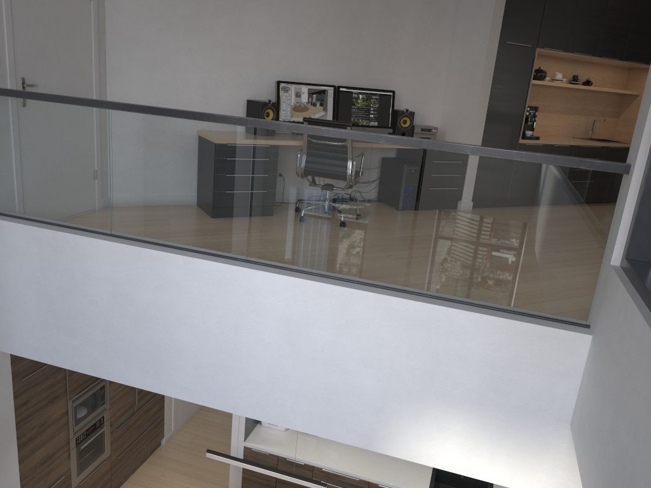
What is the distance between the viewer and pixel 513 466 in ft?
10.8

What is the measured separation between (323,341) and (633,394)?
5.81 ft

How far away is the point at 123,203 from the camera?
3754 mm

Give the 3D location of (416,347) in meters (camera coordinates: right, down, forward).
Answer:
(0.53, 0.60, 3.29)

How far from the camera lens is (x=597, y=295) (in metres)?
3.02

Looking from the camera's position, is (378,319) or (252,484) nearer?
(378,319)

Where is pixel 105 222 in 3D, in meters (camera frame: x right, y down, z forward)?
(-1.49, -0.15, 3.83)

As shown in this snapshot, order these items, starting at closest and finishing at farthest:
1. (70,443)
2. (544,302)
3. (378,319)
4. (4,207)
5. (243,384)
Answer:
(544,302)
(378,319)
(243,384)
(4,207)
(70,443)

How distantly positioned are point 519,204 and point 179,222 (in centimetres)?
209

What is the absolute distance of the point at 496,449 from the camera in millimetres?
3303

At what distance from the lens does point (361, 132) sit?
3148 mm

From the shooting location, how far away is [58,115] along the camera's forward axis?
147 inches

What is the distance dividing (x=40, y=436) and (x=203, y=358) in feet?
7.56

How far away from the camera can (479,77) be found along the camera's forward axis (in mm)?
6277

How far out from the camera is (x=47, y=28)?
14.1 ft

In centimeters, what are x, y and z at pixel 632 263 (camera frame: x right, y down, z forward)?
(147, 9, 270)

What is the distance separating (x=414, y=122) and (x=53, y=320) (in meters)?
4.50

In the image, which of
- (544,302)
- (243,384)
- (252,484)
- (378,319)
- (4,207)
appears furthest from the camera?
(252,484)

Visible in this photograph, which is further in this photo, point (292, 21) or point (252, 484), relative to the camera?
point (252, 484)

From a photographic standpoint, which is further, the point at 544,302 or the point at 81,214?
the point at 81,214

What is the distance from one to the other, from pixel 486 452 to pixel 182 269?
2.18m

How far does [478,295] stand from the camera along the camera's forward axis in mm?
3207

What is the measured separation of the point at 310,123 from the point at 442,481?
4.01 meters
